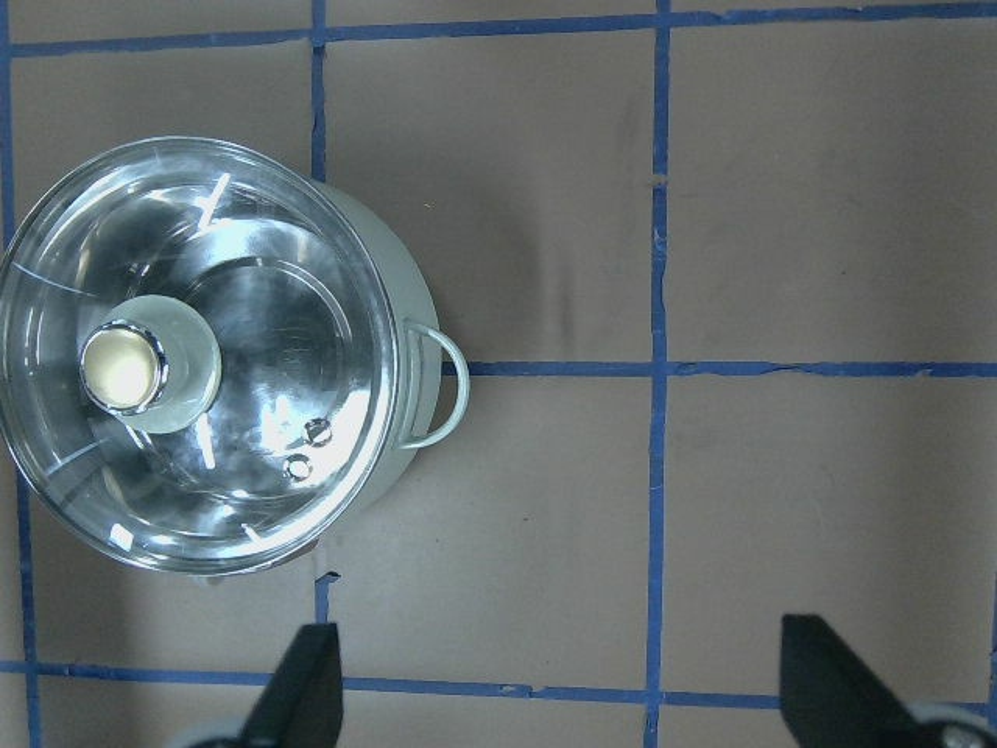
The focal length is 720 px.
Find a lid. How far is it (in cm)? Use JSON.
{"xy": [267, 452], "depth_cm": 49.4}
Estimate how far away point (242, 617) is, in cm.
55.1
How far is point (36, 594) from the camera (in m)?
0.57
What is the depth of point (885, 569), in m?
0.50
